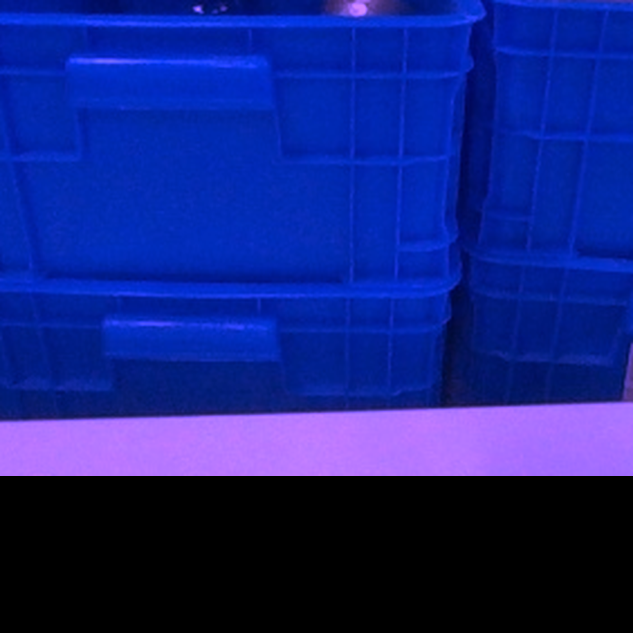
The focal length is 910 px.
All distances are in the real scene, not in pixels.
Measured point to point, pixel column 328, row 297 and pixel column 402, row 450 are 101 mm apart.
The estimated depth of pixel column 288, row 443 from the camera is 488 mm.
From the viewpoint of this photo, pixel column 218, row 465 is 474 mm away.
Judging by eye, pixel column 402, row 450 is 481 mm from the camera.
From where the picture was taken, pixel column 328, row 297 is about 532 mm away.
